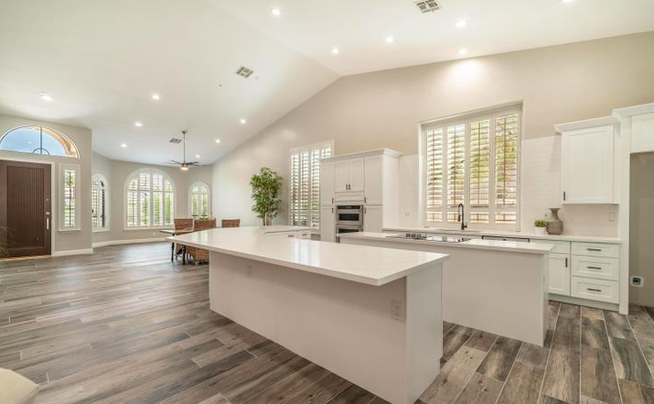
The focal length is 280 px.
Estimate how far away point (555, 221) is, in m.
3.926
